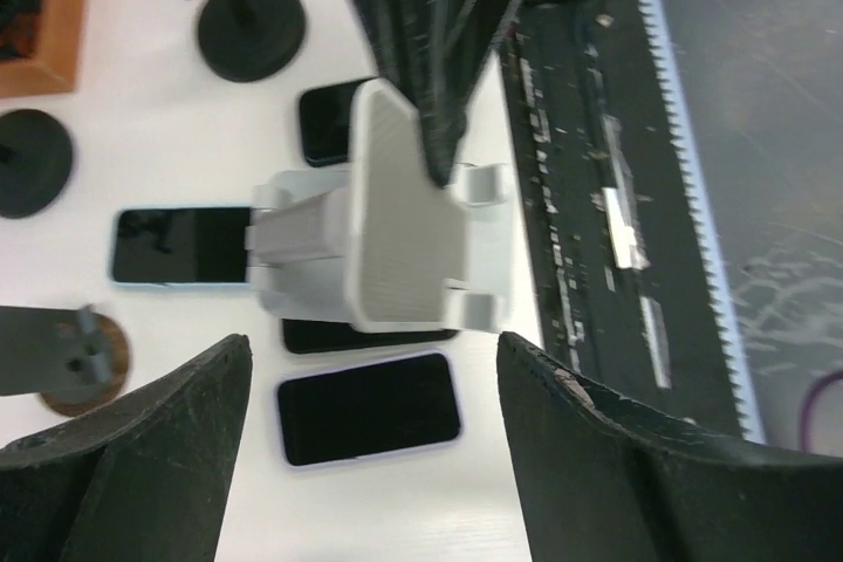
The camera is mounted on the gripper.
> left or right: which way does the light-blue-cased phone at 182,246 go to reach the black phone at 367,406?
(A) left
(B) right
(B)
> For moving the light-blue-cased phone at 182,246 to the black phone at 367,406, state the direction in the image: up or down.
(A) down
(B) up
(A)
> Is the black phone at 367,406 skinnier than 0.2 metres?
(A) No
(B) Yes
(B)
